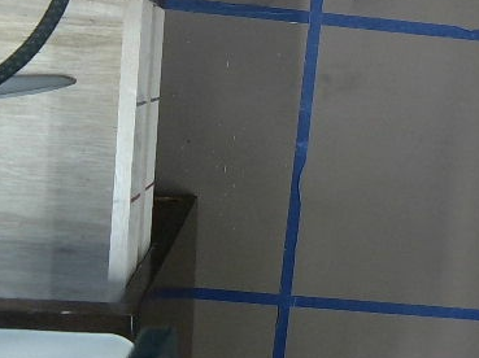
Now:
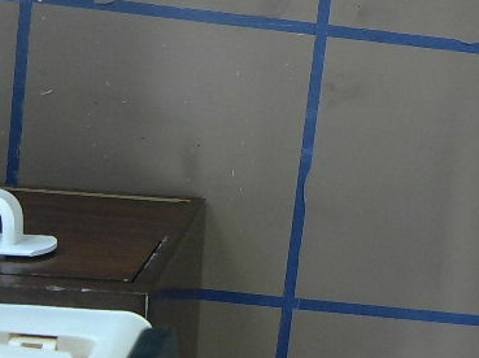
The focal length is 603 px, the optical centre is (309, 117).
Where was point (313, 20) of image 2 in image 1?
[306, 7]
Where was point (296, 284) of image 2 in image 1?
[293, 281]
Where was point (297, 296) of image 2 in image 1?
[294, 293]
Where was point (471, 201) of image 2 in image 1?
[473, 194]
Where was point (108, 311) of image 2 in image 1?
[91, 334]
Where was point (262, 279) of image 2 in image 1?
[258, 276]
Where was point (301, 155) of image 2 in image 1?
[296, 149]
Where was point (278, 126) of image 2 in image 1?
[271, 120]
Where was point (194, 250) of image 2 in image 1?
[185, 253]
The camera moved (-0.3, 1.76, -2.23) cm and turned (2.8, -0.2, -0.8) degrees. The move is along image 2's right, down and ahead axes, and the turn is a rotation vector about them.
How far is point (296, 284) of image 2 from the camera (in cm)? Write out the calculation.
Match in image 1: (293, 281)
Lens distortion: small
Without the rotation = (293, 281) rotated by (-2.8, 0.2, 0.8) degrees = (292, 313)
Shift in y = 313 - 284 = 29 px
Pixels from centre = 313 - 117 = 196 px
Depth = (focal length * move down - pixels from centre * move ahead) / shift = (603 * 1.76 - 196 * (-2.23)) / 29 = (1061.28 - (-437.08)) / 29 = 1498.36 / 29 = 51.7 cm
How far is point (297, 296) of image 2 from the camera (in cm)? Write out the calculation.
Match in image 1: (294, 293)
Lens distortion: small
Without the rotation = (294, 293) rotated by (-2.8, 0.2, 0.8) degrees = (293, 325)
Shift in y = 325 - 296 = 29 px
Pixels from centre = 325 - 117 = 208 px
Depth = (focal length * move down - pixels from centre * move ahead) / shift = (603 * 1.76 - 208 * (-2.23)) / 29 = (1061.28 - (-463.84)) / 29 = 1525.12 / 29 = 52.6 cm
